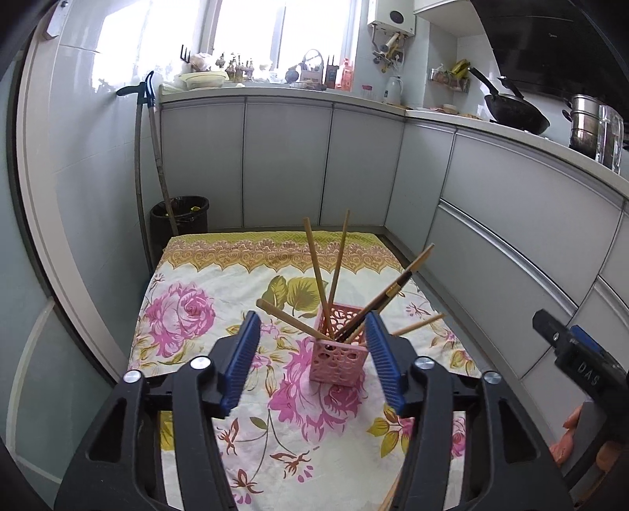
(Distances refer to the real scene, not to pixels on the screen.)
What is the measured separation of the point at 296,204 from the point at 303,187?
0.097 m

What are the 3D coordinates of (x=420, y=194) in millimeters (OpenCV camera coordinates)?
(508, -299, 1059)

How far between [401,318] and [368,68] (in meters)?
1.716

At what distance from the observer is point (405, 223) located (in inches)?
47.58

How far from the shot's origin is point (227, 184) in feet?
3.492

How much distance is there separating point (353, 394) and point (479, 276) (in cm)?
71.3

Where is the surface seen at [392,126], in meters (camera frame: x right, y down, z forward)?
(0.404, -0.679, 1.083)

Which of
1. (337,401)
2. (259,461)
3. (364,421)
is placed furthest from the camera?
(337,401)

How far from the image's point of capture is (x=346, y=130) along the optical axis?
41.58 inches

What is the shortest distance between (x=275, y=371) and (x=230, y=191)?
96.0 centimetres

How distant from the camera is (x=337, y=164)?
1.146 metres

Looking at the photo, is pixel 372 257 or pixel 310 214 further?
pixel 310 214

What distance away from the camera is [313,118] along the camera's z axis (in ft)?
3.253

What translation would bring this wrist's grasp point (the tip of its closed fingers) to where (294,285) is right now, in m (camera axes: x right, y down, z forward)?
(-0.043, 0.025, 0.376)

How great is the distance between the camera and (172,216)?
0.671 metres

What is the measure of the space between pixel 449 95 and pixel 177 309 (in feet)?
6.193

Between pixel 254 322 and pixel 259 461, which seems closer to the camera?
pixel 254 322

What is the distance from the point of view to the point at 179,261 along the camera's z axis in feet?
1.682

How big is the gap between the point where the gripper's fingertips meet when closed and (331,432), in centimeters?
23.1

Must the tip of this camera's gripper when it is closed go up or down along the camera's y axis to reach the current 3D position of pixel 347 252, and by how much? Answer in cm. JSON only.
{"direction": "up", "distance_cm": 4.7}

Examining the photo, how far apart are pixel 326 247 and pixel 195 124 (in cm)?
82.7

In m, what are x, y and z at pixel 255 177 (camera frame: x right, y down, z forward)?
(-0.281, -0.376, 1.084)

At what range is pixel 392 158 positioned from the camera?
1185 millimetres

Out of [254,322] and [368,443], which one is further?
[368,443]

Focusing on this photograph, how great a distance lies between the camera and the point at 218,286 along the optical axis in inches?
18.41

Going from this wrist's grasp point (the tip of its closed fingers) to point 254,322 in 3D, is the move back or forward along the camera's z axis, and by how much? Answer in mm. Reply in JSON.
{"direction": "back", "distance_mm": 22}

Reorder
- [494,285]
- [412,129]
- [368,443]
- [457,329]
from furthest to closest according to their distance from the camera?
[412,129], [457,329], [494,285], [368,443]
